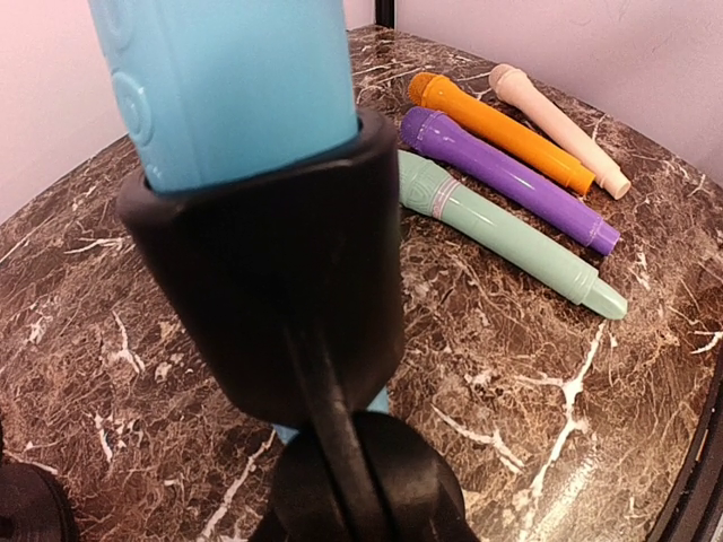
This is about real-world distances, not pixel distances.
### For the log: distance between the spot at 216,188 and the spot at 543,424? A rough figure will do.
248 millimeters.

### For the log: distance between the spot at 156,372 and the spot at 491,455? A rough figure will do.
237 millimeters.

### For the log: distance between the spot at 651,295 and the spot at 144,329? A rough figure will do.
425 millimeters.

### How much farther off is the spot at 531,199 than the spot at 216,188? A rough figure will do.
267 millimeters.

### Identify the one closer to the camera: the spot at 651,295 or the spot at 543,424.
The spot at 543,424.

### Give the depth of the spot at 144,329 relative to the camera. A rough figure will do.
276 millimeters.

### Between the spot at 156,372 and the spot at 491,455, which is at greater depth?
The spot at 156,372.

